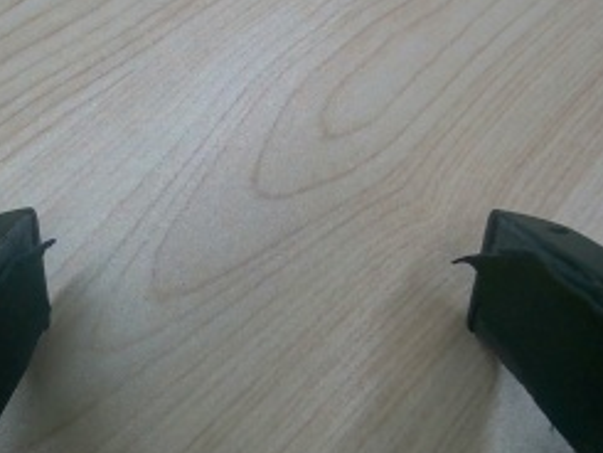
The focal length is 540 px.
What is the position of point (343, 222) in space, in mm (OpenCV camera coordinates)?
(9, -1, 128)

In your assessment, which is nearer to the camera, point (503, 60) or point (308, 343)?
point (308, 343)

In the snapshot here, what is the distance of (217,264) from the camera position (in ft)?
0.390

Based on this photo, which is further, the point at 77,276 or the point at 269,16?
the point at 269,16

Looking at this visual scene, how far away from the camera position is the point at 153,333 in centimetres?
11.0

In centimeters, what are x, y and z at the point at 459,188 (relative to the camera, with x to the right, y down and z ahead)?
(3.7, -0.9, 13.5)

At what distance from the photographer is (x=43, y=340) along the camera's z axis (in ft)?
0.343

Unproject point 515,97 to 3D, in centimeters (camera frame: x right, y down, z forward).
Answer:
(5.2, -3.2, 14.4)

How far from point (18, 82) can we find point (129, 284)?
63 millimetres

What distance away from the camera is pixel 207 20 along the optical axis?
14.4 centimetres

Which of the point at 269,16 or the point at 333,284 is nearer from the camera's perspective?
the point at 333,284

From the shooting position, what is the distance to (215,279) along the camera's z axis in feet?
0.385

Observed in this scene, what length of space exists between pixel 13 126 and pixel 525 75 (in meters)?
0.130

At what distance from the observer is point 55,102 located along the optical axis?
0.129 metres

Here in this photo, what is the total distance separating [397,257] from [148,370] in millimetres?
61

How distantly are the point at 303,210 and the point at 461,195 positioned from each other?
38 mm

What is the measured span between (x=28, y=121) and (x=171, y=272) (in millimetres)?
54

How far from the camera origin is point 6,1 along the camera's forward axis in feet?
0.461

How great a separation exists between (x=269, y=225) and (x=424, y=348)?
43 millimetres

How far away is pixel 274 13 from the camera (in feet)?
0.484

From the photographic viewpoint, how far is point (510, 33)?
0.499 feet
